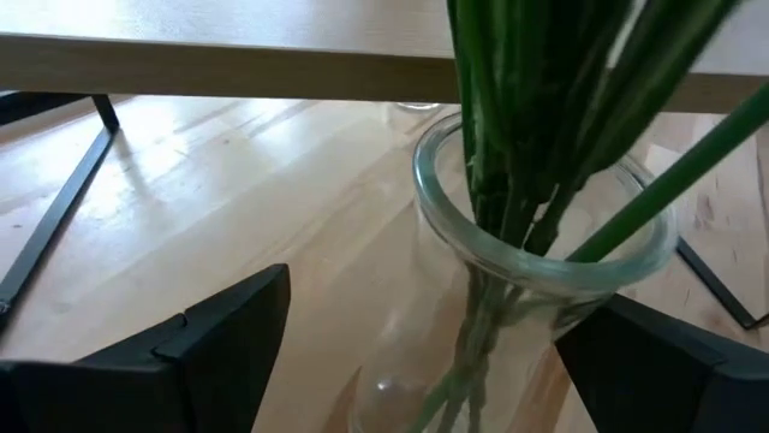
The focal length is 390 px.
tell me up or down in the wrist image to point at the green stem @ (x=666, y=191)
up
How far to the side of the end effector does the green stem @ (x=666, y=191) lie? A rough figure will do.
right: 3 cm
